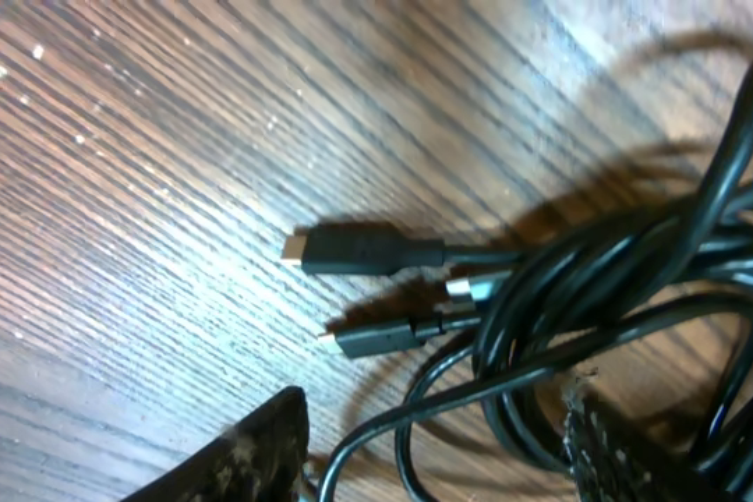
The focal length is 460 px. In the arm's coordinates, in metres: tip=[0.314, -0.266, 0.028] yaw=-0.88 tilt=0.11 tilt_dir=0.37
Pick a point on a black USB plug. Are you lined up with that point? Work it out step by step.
Black USB plug: pixel (363, 250)
Where the gripper would land: (436, 336)
Offset right in the image ≈ -0.018 m
Offset up in the image ≈ 0.025 m
Image right, in the arm's axes = (cos(yaw), sin(yaw)) = (cos(-0.88), sin(-0.88)) = (0.637, -0.771)
Image up, in the arm's axes = (-sin(yaw), cos(yaw)) = (0.771, 0.637)
Move = offset right × image right + offset up × image up = -0.018 × (0.637, -0.771) + 0.025 × (0.771, 0.637) = (0.008, 0.030) m
Target = tip + move = (0.314, -0.266) + (0.008, 0.030) = (0.322, -0.236) m
Length of the move = √(0.008² + 0.030²) = 0.031 m
Lined up (within 0.02 m)? 0.031 ≥ 0.02, so no
